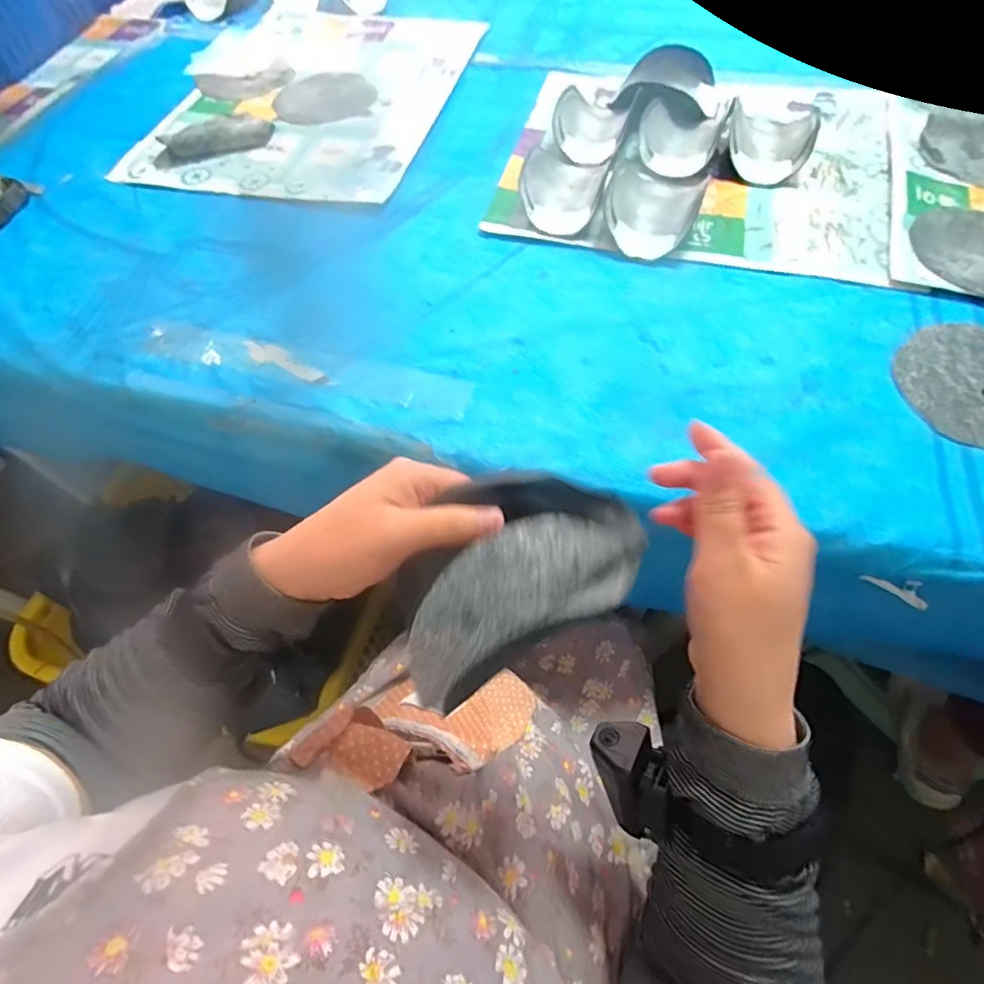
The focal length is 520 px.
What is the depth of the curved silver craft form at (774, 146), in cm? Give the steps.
Edge pixels: (766, 94), (766, 187)
Physical span: about 11.2 cm
Span in pixels = 187 - 94 = 93 px
Depth = focal length * physical span / span in pixels = 520 * 11.2 / 93 = 62.6 cm
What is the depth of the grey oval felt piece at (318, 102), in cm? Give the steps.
Edge pixels: (274, 108), (375, 88)
Physical span: about 15.8 cm
Span in pixels = sqrt((375 - 274)^2 + (108 - 88)^2) = 103 px
Depth = focal length * physical span / span in pixels = 520 * 15.8 / 103 = 79.8 cm
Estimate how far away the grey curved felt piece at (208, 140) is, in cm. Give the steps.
Edge pixels: (158, 156), (274, 130)
Physical span: about 16.5 cm
Span in pixels = sqrt((274 - 158)^2 + (156 - 130)^2) = 119 px
Depth = focal length * physical span / span in pixels = 520 * 16.5 / 119 = 72.1 cm
